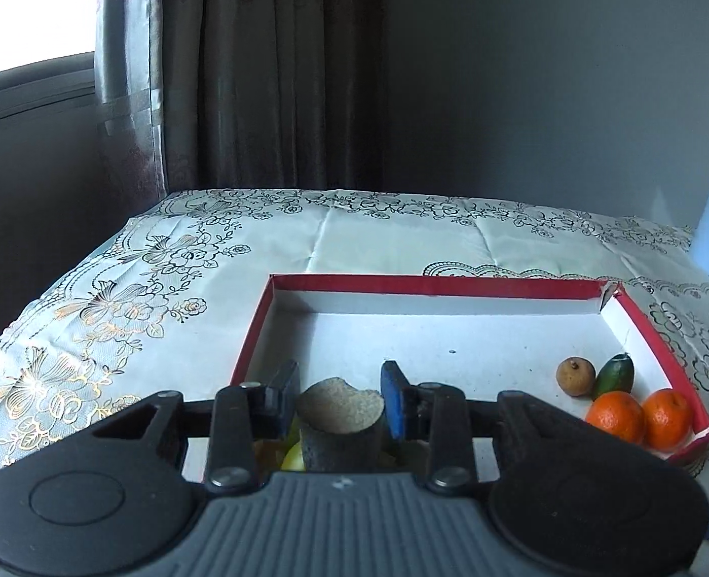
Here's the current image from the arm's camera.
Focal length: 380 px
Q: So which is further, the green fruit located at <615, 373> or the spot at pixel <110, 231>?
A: The spot at pixel <110, 231>, by depth.
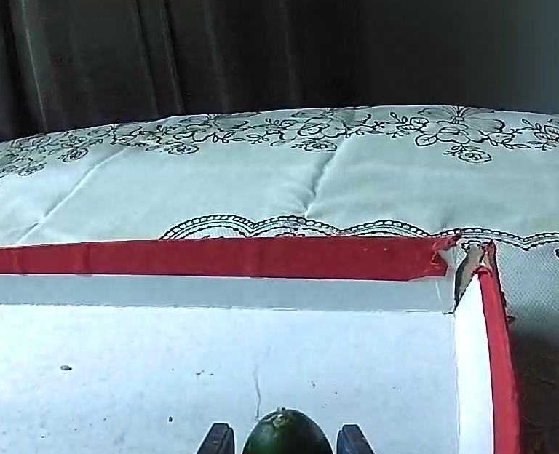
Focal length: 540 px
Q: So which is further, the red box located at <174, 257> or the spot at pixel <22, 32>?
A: The spot at pixel <22, 32>, by depth.
